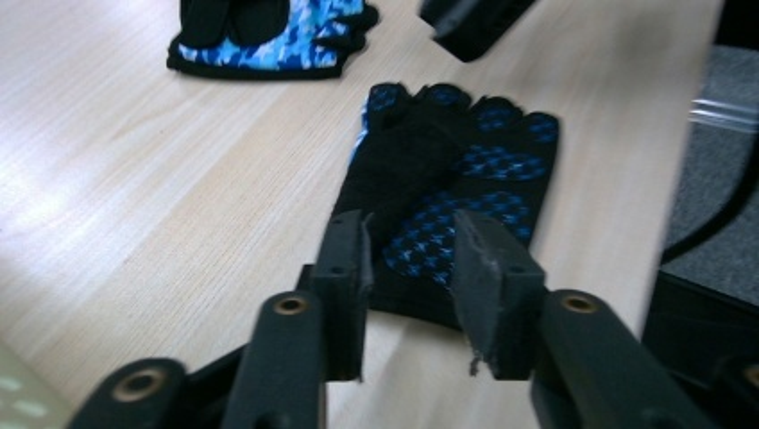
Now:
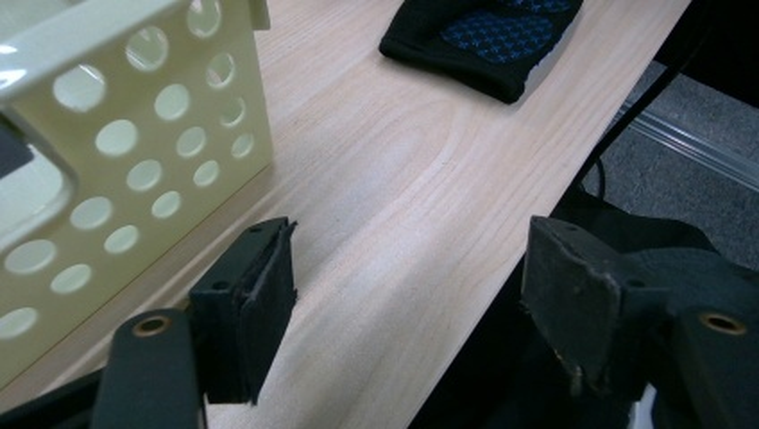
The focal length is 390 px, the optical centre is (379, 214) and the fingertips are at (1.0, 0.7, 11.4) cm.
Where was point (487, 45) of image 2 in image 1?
[446, 263]
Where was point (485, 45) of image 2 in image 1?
[442, 263]
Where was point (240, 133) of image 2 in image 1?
out of view
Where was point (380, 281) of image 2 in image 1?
out of view
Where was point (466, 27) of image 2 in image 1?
[415, 236]
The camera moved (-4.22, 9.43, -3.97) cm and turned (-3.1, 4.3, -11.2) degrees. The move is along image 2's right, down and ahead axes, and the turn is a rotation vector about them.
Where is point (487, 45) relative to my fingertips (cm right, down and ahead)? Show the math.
In image 1: (446, 263)
Lens distortion: small
With the camera's turn undone = (446, 263) rotated by (3.1, -4.3, 11.2) degrees = (408, 251)
Disparity in y = 251 - 45 = 206 px
Pixels from centre = 251 - 214 = 37 px
Depth = (focal length · move down - pixels from centre · move ahead) / disparity = (390 · 9.43 - 37 · (-3.97)) / 206 = (3677.7 - (-146.89)) / 206 = 3824.59 / 206 = 18.6 cm
Right of the camera = (x - centre x) · depth / focal length = (487 - 379) · 18.6 / 390 = 5.2 cm
Down from the camera = (y - centre y) · depth / focal length = (45 - 214) · 18.6 / 390 = -8.1 cm
From the fingertips = (right, down, depth) - fingertips = (5.2, -8.1, 18.6) - (1.0, 0.7, 11.4) = (4.2, -8.8, 7.2) cm
Would closing now pinch that exact spot? no
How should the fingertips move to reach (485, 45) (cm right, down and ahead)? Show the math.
In image 1: (442, 263)
Lens distortion: small
With the camera's turn undone = (442, 263) rotated by (3.1, -4.3, 11.2) degrees = (404, 250)
Disparity in y = 250 - 45 = 205 px
Pixels from centre = 250 - 214 = 36 px
Depth = (focal length · move down - pixels from centre · move ahead) / disparity = (390 · 9.43 - 36 · (-3.97)) / 205 = (3677.7 - (-142.92)) / 205 = 3820.62 / 205 = 18.6 cm
Right of the camera = (x - centre x) · depth / focal length = (485 - 379) · 18.6 / 390 = 5.1 cm
Down from the camera = (y - centre y) · depth / focal length = (45 - 214) · 18.6 / 390 = -8.1 cm
From the fingertips = (right, down, depth) - fingertips = (5.1, -8.1, 18.6) - (1.0, 0.7, 11.4) = (4.1, -8.8, 7.2) cm
Would closing now pinch that exact spot? no
